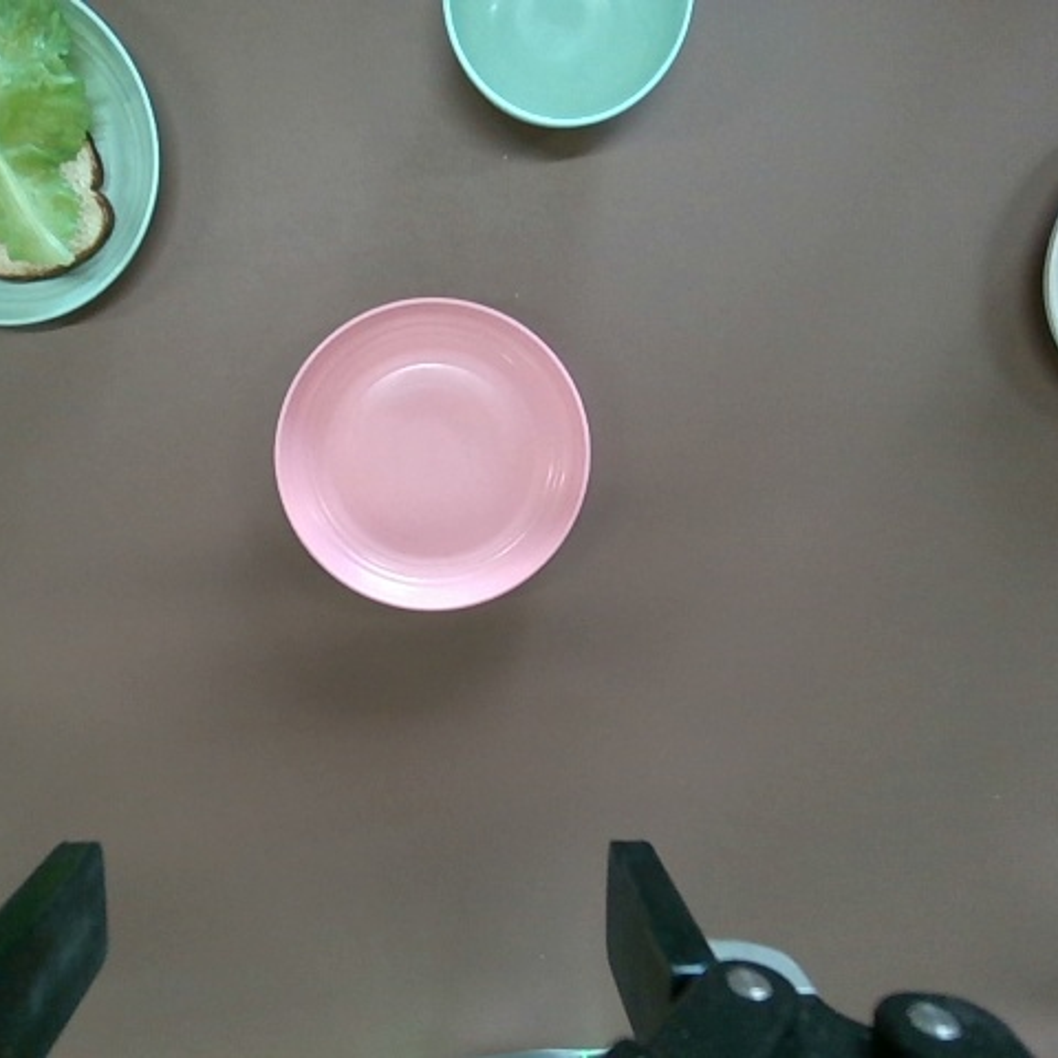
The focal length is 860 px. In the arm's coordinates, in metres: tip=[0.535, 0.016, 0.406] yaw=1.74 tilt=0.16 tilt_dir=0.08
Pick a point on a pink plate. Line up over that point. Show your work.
Pink plate: pixel (433, 452)
Spot straight below the gripper: (404, 479)
Offset right in the picture: about 0.019 m
Offset up in the picture: about 0.016 m
Picture right, in the arm's axes = (cos(yaw), sin(yaw)) = (cos(1.74), sin(1.74)) = (-0.168, 0.986)
Picture up, in the arm's axes = (-sin(yaw), cos(yaw)) = (-0.986, -0.168)
Move = offset right * picture right + offset up * picture up = 0.019 * (-0.168, 0.986) + 0.016 * (-0.986, -0.168) = (-0.019, 0.016) m
Goal = tip + move = (0.535, 0.016) + (-0.019, 0.016) = (0.516, 0.032) m
Length of the move = sqrt((-0.019)^2 + 0.016^2) = 0.025 m
Lined up before moving (within 0.02 m)? 0.025 >= 0.02, so no
